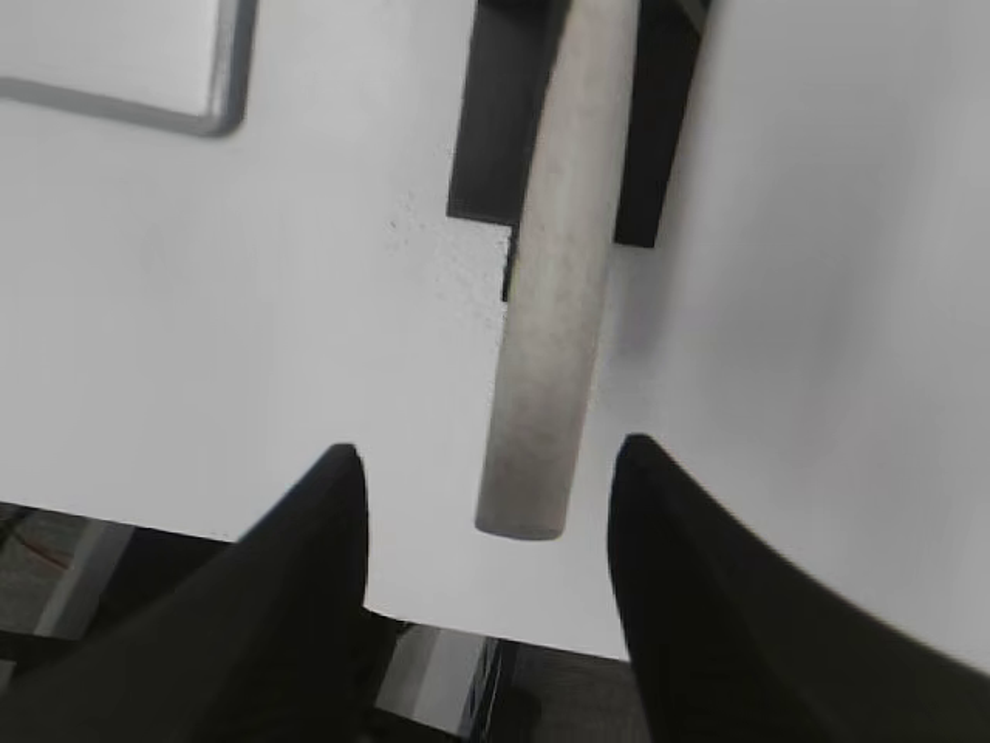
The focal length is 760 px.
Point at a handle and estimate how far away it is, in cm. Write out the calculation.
Location: (545, 370)
Edges: (518, 259), (605, 274)
Span in pixels = sqrt((605 - 518)**2 + (274 - 259)**2) = 88 px
Real span ~ 1.7 cm
Depth = focal length * real span / span in pixels = 760 * 1.7 / 88 = 14.7 cm
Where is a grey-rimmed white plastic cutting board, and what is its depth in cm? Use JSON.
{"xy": [152, 62], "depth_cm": 27.4}
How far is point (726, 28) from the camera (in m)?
0.261
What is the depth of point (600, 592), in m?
0.332
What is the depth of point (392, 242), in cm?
29.2
